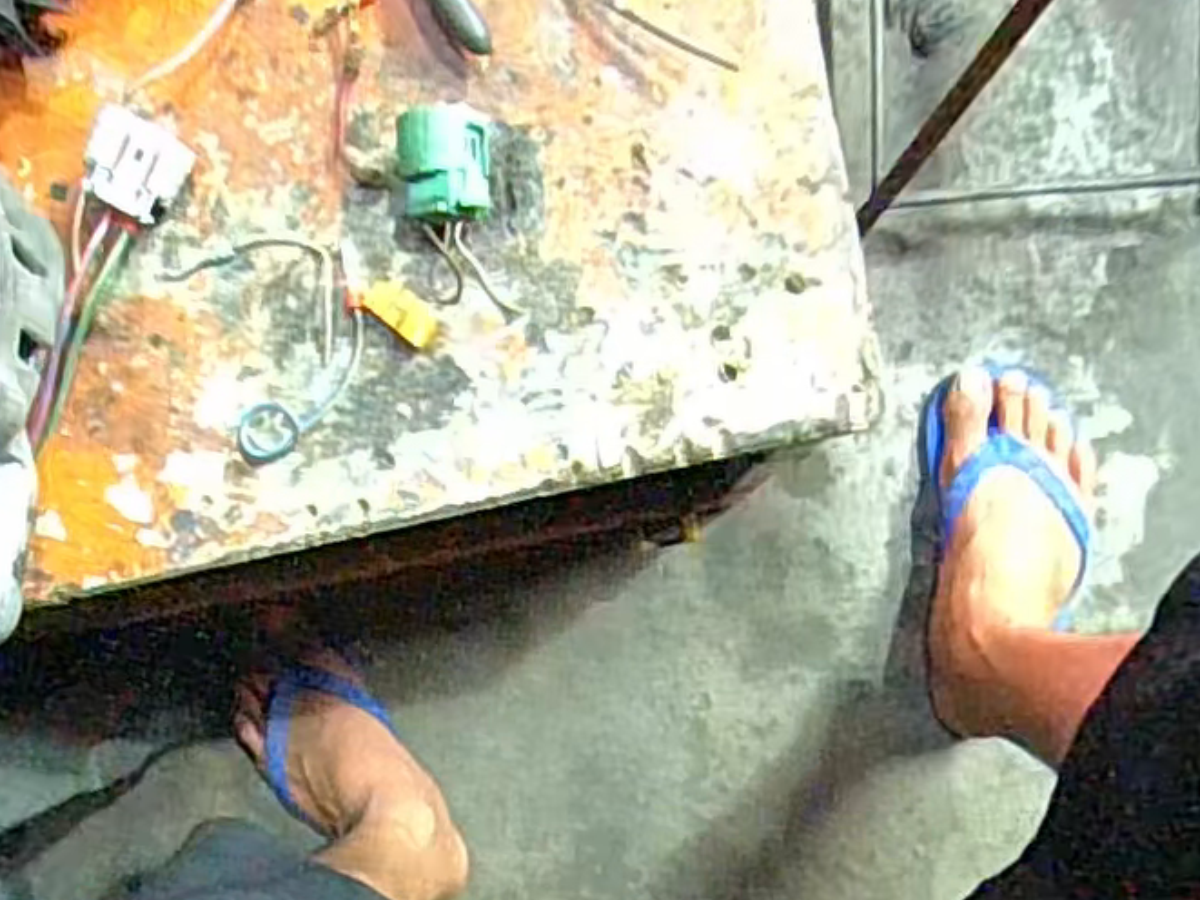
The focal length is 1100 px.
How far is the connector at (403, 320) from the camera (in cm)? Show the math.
Opposite edges: (362, 289), (432, 345)
Actual span ≈ 2.7 cm
Span in the image = √((432 − 362)² + (345 − 289)²) = 90 px
Distance = focal length × actual span ÷ span in the image = 1100 × 2.7 ÷ 90 = 33.0 cm
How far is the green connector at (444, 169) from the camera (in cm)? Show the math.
Opposite edges: (443, 103), (443, 219)
Actual span ≈ 3.4 cm
Span in the image = 219 − 103 = 116 px
Distance = focal length × actual span ÷ span in the image = 1100 × 3.4 ÷ 116 = 32.2 cm
